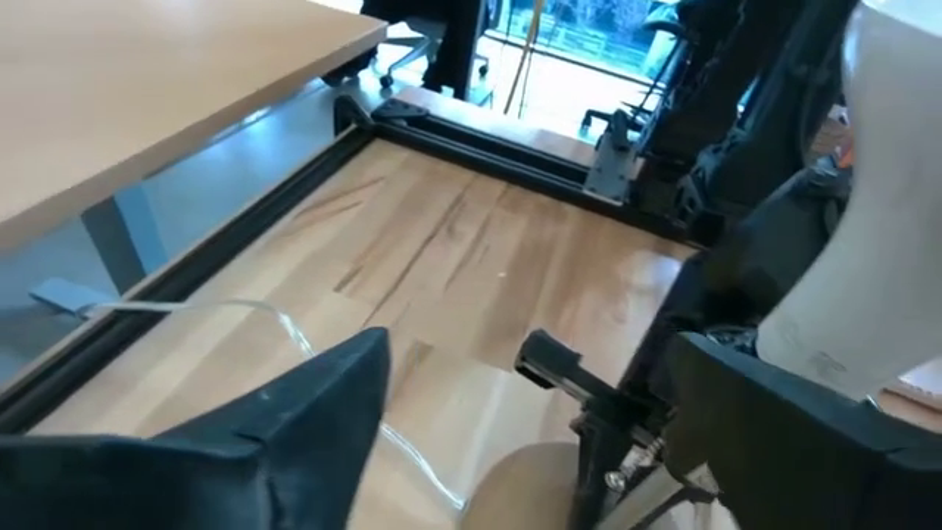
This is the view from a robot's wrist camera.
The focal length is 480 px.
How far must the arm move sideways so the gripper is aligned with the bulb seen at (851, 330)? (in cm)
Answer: Right by 8.2 cm.
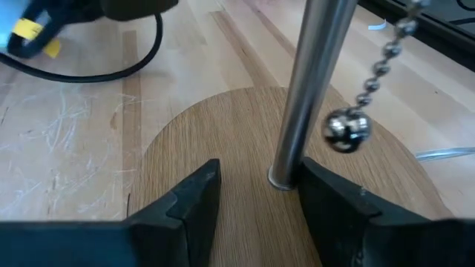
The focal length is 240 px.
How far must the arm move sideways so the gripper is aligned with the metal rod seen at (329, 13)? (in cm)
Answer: Right by 1.2 cm.
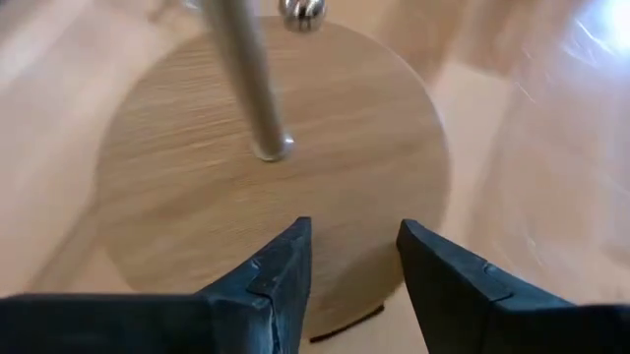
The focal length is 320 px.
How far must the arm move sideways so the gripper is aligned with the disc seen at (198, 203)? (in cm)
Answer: Left by 5.4 cm.
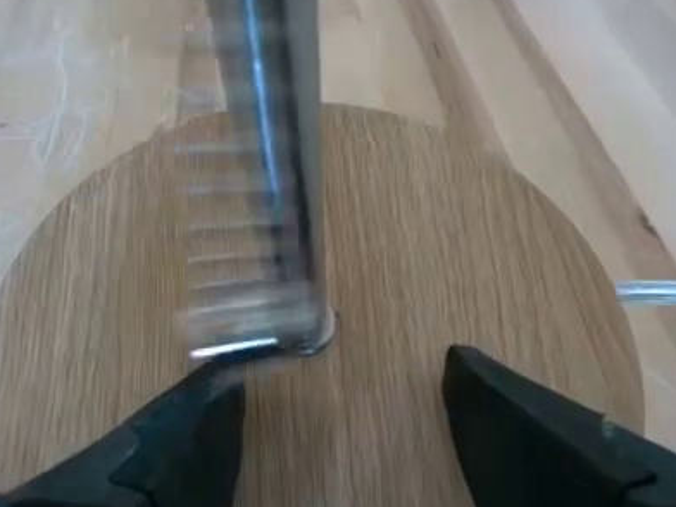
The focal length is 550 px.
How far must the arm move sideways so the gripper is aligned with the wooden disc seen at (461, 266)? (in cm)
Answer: Right by 2.9 cm.
